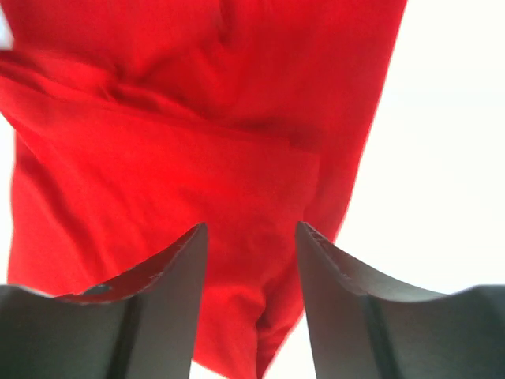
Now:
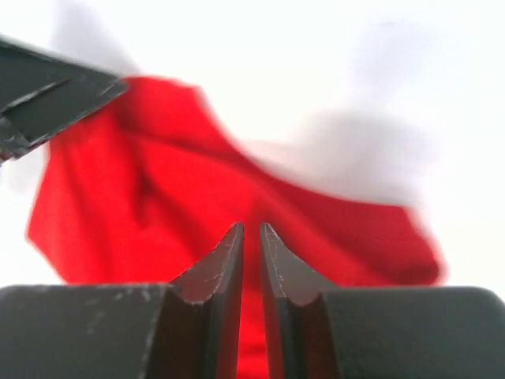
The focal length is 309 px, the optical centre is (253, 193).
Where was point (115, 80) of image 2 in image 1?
out of view
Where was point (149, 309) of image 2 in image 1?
on the gripper
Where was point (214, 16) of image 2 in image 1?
out of view
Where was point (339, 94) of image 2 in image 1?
out of view
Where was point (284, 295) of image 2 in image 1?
on the gripper
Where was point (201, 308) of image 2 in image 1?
on the gripper
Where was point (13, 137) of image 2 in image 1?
out of view
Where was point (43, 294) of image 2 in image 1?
on the gripper
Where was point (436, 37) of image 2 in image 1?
out of view
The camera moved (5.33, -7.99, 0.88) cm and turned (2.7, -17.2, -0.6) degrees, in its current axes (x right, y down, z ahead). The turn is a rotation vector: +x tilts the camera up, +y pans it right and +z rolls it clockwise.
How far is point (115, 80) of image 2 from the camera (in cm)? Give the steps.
In image 1: out of view, so can't triangulate
Depth ≈ 20.7 cm
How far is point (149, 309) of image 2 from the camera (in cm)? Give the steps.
In image 1: it moves with the camera, so can't triangulate
Depth ≈ 3.3 cm
